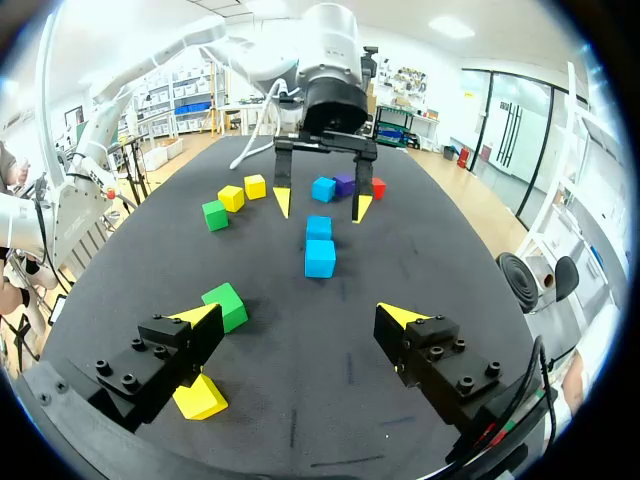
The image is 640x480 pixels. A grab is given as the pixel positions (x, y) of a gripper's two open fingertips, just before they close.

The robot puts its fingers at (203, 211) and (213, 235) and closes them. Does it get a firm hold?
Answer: Yes

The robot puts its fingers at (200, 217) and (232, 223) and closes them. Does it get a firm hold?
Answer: Yes

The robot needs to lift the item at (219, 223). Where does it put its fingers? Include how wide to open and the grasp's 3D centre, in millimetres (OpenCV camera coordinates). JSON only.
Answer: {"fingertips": [[199, 225], [232, 214]], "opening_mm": 52, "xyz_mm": [-131, -18, 289]}

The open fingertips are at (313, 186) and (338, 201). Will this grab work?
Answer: Yes

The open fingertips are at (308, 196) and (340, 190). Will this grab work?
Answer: No

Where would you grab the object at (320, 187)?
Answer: [[310, 189], [337, 198]]

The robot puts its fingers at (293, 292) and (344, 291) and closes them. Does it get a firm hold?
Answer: No

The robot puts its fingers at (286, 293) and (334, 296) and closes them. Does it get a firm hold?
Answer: No

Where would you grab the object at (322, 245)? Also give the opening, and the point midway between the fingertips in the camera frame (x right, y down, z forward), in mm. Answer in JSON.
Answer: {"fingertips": [[295, 262], [341, 264]], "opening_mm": 52, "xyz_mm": [14, 36, 239]}

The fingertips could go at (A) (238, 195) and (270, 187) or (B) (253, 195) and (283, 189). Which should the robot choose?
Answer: A

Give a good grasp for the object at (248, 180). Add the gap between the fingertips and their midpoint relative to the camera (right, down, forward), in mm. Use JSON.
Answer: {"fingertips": [[240, 193], [269, 188]], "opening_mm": 53, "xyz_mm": [-89, -73, 359]}

